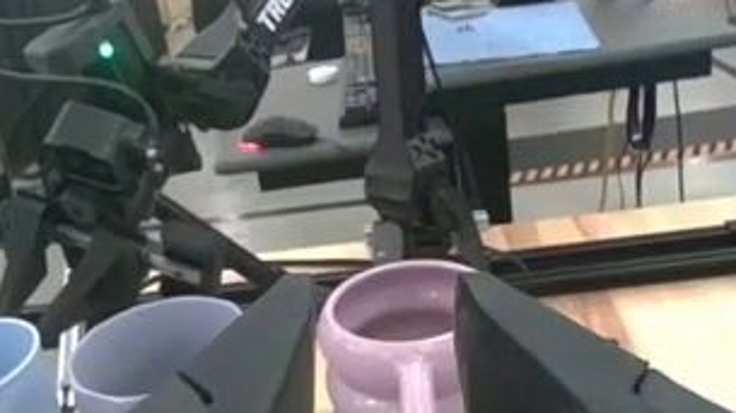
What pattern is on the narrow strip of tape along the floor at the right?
Diagonal stripes
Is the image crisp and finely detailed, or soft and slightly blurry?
Soft and slightly blurry
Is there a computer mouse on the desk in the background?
Yes, there is.
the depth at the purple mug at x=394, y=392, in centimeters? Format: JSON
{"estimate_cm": 33.2}
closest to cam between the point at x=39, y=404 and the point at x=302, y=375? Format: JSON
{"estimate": "point at x=302, y=375"}
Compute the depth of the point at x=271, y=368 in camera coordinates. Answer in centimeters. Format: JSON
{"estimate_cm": 7.6}
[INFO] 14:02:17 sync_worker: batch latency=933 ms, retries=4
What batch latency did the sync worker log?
The sync worker logged a batch latency of 933 ms.
